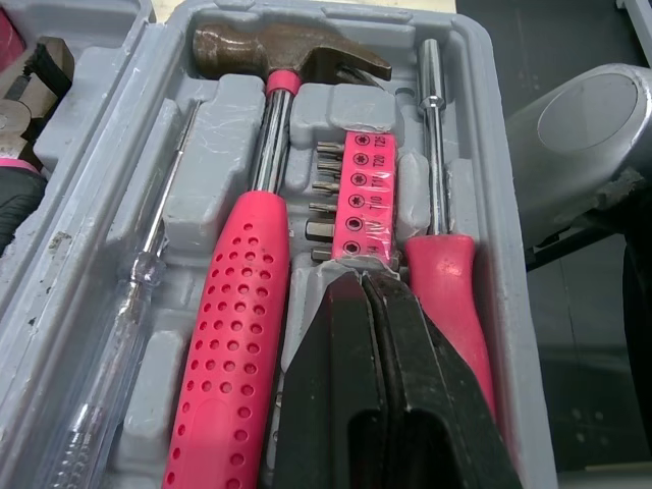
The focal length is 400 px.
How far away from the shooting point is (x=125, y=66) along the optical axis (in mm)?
132

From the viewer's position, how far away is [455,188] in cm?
12.6

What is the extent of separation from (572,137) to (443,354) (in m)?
0.262

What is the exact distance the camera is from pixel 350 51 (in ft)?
0.468

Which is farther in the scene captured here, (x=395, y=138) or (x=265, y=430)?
(x=395, y=138)

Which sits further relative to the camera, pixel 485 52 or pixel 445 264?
pixel 485 52

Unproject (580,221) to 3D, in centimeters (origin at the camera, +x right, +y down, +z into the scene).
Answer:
(18.3, -1.7, 28.7)

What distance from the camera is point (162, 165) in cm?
12.0

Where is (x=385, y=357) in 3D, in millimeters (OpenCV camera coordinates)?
(9, 18, 64)

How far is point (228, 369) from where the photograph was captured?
3.65 inches

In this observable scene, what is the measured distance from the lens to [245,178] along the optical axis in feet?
0.405

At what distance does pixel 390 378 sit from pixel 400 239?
6.4 cm

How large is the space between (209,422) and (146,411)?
1.9 cm

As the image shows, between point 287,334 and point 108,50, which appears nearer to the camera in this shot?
point 287,334

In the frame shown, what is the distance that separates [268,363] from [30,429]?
5.2 cm

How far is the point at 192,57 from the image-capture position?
0.483ft

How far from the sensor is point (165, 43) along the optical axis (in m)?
0.140
